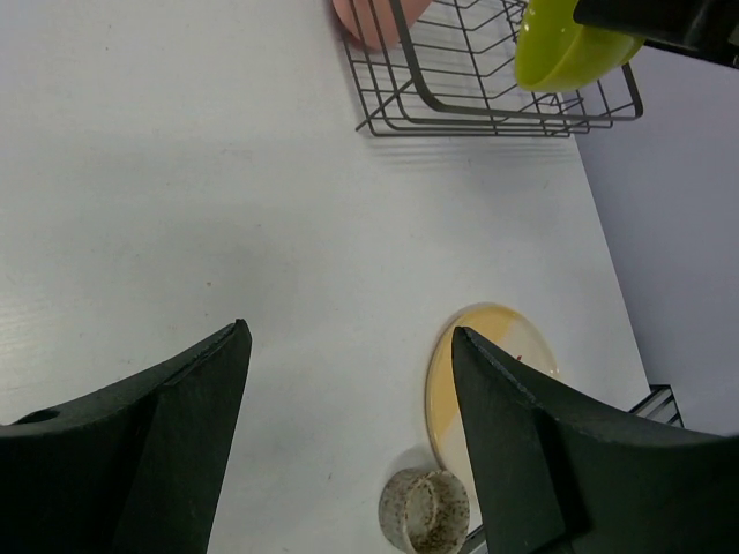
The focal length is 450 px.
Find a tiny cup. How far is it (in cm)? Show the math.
Location: (424, 504)
Endpoints: (379, 511), (469, 511)
Size in pixels = 469 − 379 = 90 px
Actual size ≈ 7.8 cm
Depth = focal length × actual size ÷ size in pixels = 450 × 7.8 ÷ 90 = 39.0 cm
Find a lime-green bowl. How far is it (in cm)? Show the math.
Location: (562, 54)
Endpoints: (517, 46), (640, 46)
Size in pixels = 640 − 517 = 123 px
Actual size ≈ 7.6 cm
Depth = focal length × actual size ÷ size in pixels = 450 × 7.6 ÷ 123 = 27.8 cm
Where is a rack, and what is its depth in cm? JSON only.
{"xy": [442, 83], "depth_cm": 53.6}
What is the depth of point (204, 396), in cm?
10.9
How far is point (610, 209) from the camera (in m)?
0.721
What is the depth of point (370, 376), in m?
0.401
